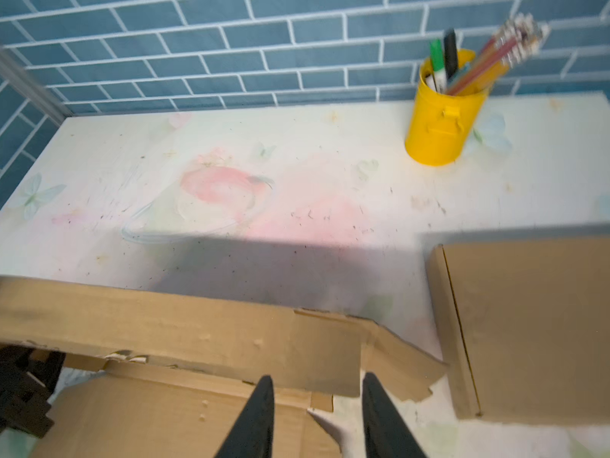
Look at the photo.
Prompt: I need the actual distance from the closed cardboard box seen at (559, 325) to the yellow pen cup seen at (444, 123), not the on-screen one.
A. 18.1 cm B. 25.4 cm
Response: B. 25.4 cm

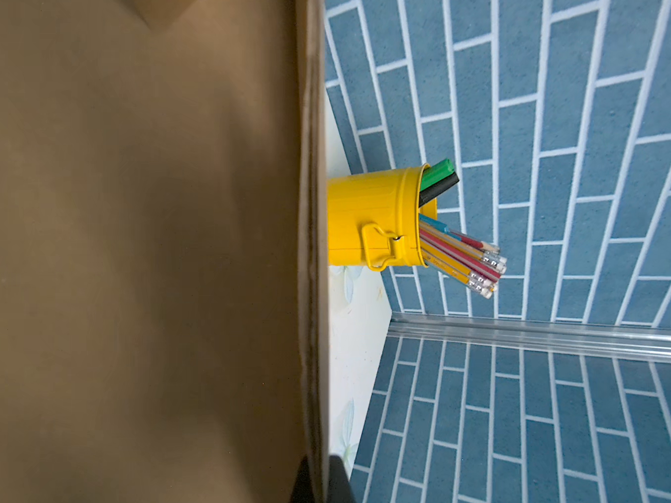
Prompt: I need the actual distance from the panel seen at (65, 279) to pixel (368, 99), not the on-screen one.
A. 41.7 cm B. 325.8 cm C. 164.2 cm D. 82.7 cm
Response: A. 41.7 cm

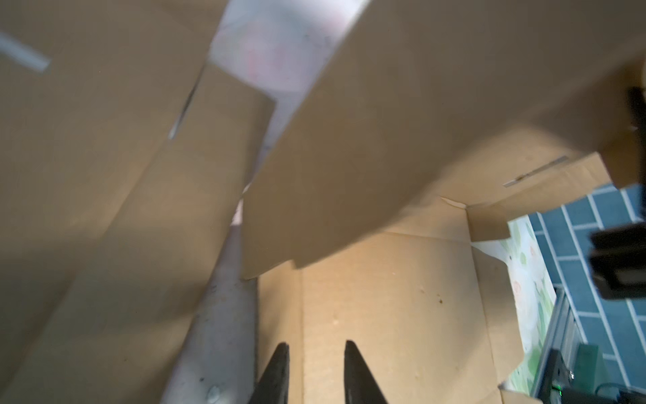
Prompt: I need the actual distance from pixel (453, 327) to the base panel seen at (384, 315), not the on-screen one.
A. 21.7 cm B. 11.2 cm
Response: B. 11.2 cm

